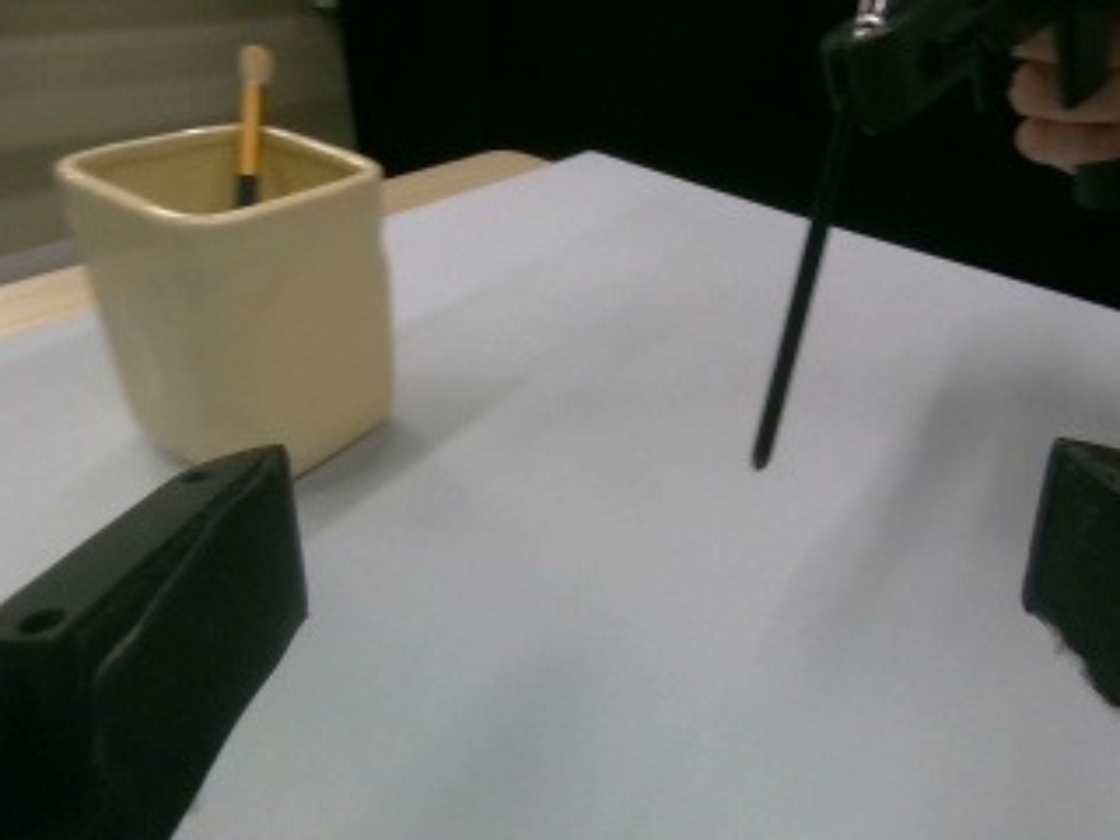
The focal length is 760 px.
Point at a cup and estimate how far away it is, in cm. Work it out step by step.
Pixel: (239, 292)
Edges: (99, 311), (386, 289)
Span in pixels = sqrt((386 - 99)^2 + (311 - 289)^2) = 288 px
Actual span: about 9.6 cm
Depth = focal length * actual span / span in pixels = 760 * 9.6 / 288 = 25.3 cm
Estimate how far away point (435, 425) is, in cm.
32.8
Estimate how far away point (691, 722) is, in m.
0.223
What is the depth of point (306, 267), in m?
0.248
